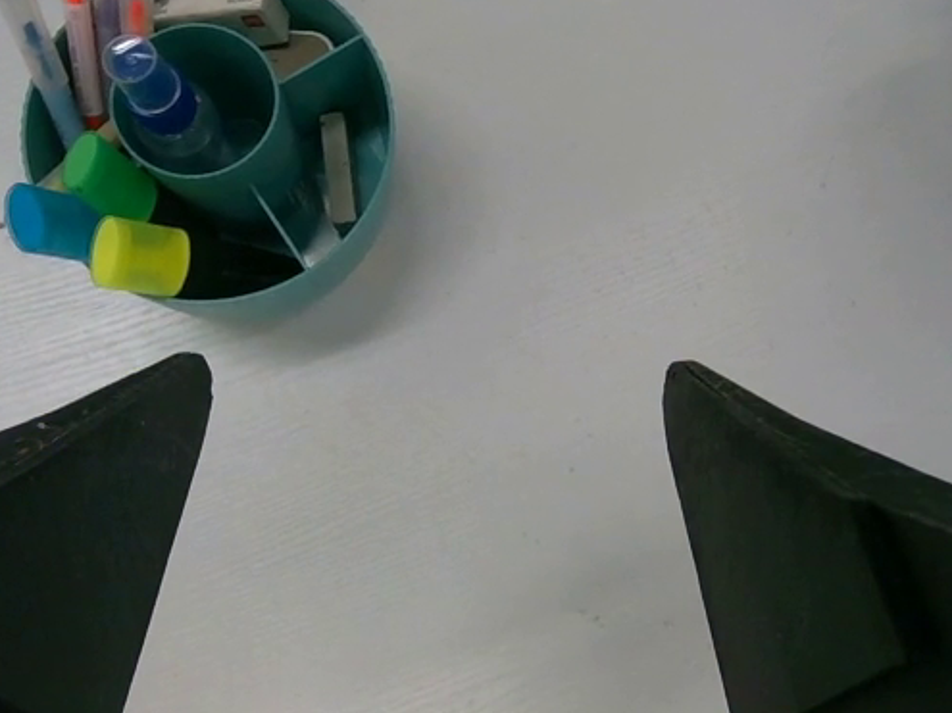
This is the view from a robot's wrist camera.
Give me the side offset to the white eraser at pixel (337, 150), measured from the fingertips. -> left 5.3 centimetres
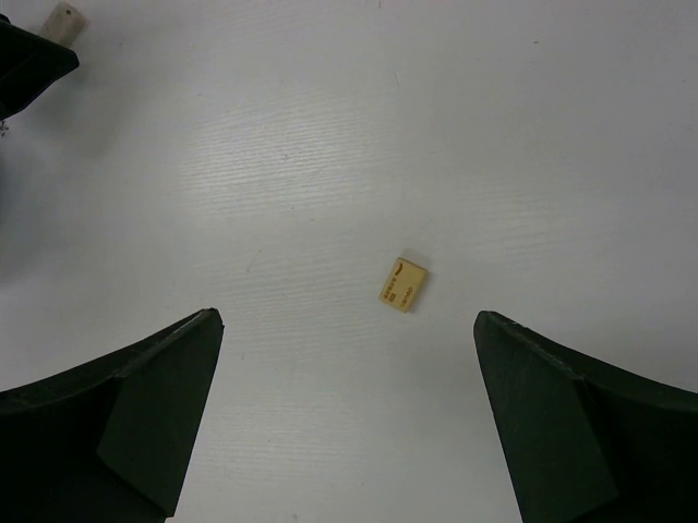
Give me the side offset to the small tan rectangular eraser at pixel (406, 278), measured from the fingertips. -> right 4.0 centimetres
